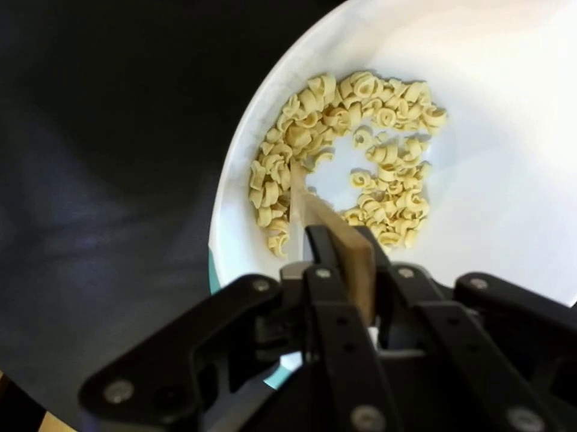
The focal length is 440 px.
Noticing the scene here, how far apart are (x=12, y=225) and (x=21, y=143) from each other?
0.271ft

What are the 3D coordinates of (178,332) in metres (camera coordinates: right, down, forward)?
(-0.025, 0.027, 0.100)

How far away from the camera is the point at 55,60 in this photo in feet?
1.201

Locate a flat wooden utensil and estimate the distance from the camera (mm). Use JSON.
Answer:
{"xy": [356, 254], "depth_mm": 140}

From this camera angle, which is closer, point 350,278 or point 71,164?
point 350,278

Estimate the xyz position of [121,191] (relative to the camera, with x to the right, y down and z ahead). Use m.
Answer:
(-0.160, -0.023, 0.414)

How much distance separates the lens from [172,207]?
16.86 inches

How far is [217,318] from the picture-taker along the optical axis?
0.344ft

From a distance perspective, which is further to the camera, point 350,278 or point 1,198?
point 1,198

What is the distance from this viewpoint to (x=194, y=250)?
44.8 cm

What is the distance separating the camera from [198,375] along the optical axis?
0.093m

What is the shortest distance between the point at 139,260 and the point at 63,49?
0.206m

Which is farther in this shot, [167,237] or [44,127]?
[167,237]

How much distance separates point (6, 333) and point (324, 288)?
45.6cm

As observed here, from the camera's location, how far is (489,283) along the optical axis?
0.125m

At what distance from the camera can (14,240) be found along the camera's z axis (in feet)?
1.354

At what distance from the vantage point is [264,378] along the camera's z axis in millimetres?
123

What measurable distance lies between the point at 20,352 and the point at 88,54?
1.045 ft
